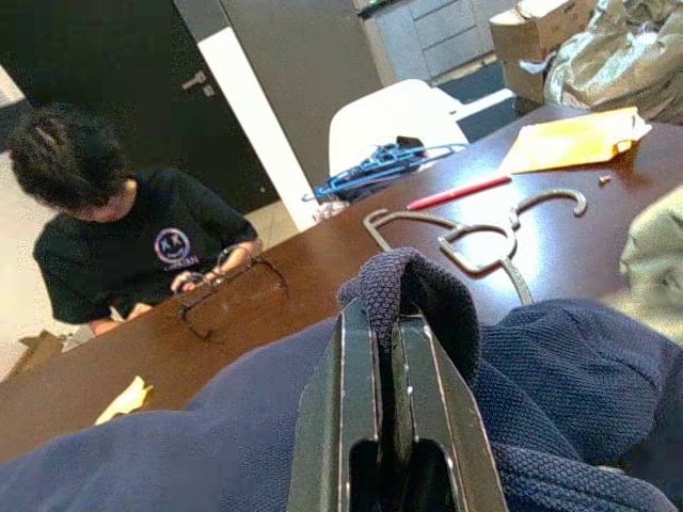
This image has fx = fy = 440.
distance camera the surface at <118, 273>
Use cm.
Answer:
95.0 cm
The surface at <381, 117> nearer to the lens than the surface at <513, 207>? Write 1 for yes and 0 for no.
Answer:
0
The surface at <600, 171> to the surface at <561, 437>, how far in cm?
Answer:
44.1 cm
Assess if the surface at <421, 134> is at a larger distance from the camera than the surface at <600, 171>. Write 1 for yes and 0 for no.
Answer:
1
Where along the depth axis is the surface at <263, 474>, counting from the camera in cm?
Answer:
11.4 cm
